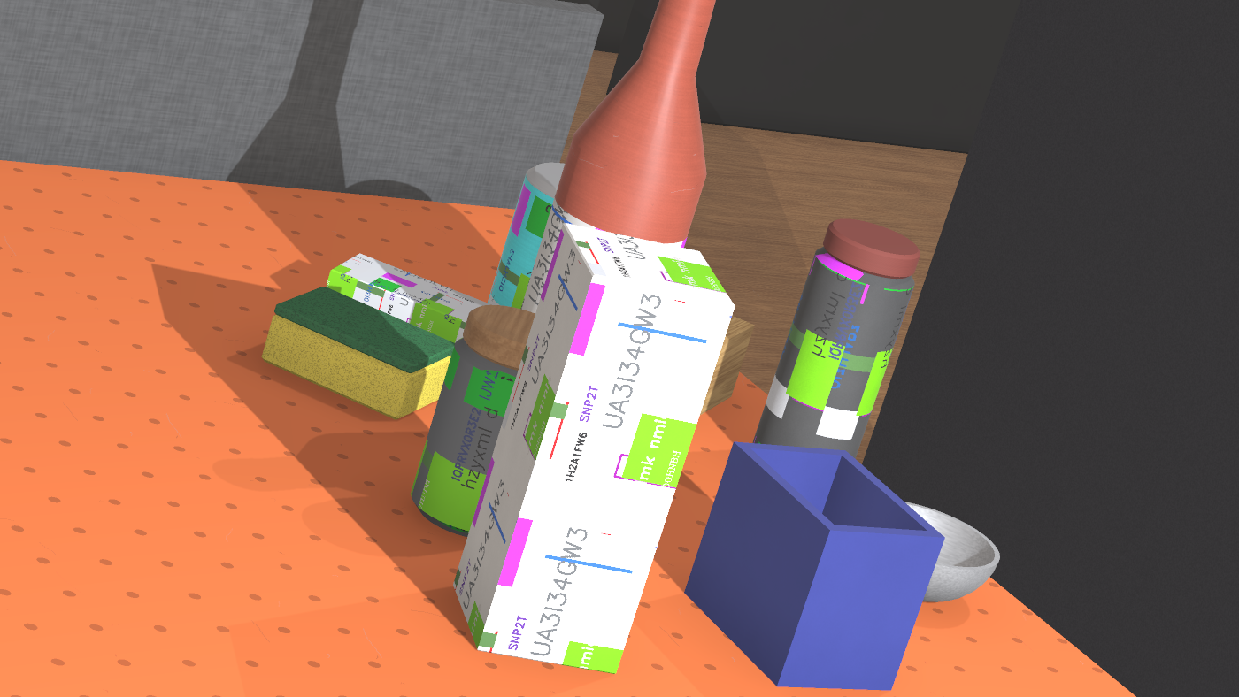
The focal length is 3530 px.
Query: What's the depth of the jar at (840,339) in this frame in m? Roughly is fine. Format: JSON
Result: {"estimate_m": 2.0}
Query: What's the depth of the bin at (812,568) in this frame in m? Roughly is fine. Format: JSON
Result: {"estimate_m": 1.8}
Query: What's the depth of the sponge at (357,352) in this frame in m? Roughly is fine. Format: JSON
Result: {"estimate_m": 2.0}
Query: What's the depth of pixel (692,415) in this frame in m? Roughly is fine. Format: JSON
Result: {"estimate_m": 1.7}
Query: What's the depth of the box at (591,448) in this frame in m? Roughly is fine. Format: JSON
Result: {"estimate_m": 1.7}
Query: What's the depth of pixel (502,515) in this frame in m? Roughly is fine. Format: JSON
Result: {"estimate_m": 1.7}
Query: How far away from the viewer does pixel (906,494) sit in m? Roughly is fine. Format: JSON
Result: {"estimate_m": 2.6}
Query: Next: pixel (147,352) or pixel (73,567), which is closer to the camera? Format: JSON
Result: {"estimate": "pixel (73,567)"}
